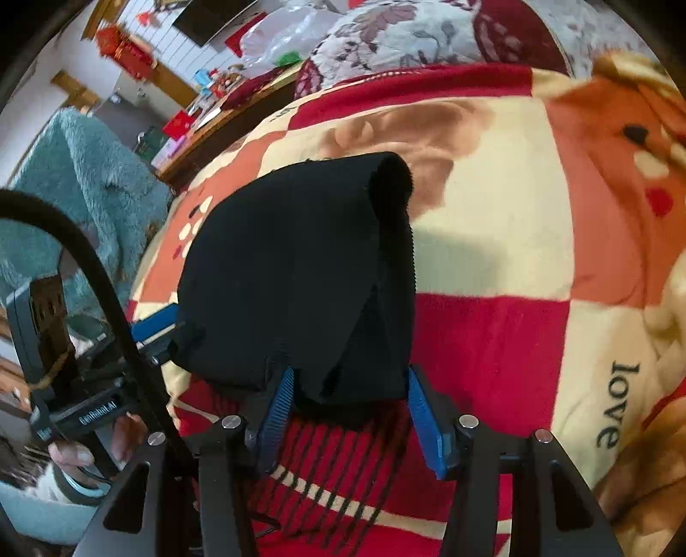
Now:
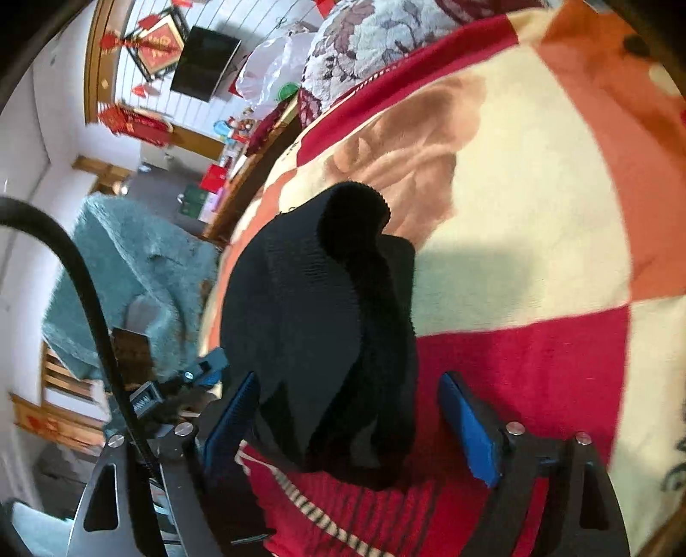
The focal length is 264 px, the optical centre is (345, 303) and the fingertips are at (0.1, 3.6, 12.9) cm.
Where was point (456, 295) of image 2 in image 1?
[434, 267]
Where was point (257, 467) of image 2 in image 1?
[191, 417]
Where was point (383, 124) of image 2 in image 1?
[392, 117]
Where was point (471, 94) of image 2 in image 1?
[479, 120]
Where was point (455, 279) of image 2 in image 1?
[434, 254]
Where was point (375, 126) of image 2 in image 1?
[385, 116]
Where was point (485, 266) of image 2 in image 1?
[462, 250]
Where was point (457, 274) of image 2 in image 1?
[437, 251]
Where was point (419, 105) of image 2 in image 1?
[430, 113]
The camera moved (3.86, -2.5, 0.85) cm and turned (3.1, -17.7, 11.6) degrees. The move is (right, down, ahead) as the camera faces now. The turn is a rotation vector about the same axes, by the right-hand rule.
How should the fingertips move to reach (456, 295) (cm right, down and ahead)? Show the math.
In image 1: (434, 267)
Lens distortion: small
Corrected for the turn = (434, 267) rotated by (-3.1, 17.7, -11.6) degrees = (527, 248)
Shift in x = 527 − 456 = 71 px
Pixels from centre = 527 − 345 = 182 px
Depth = (focal length × move right − pixels from centre × move ahead) / shift = (264 × 3.86 − 182 × 0.85) / 71 = (1019.04 − 154.7) / 71 = 864.34 / 71 = 12.2 cm
Right of the camera ≈ 5.5 cm
Down from the camera ≈ -0.4 cm
Offset = (right, down, depth) − fingertips = (5.5, -0.4, 12.2) − (0.1, 3.6, 12.9) = (5.4, -4.0, -0.7) cm
Is that point where the fingertips would close? no
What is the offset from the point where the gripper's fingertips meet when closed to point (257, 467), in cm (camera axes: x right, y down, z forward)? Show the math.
In image 1: (191, 417)
Lens distortion: too large to triangulate
Depth by eye ≈ 22.4 cm
Right of the camera ≈ -9.1 cm
Down from the camera ≈ 17.0 cm
Offset = (right, down, depth) − fingertips = (-9.1, 17.0, 22.4) − (0.1, 3.6, 12.9) = (-9.2, 13.4, 9.5) cm
Is that point where the fingertips would close? no
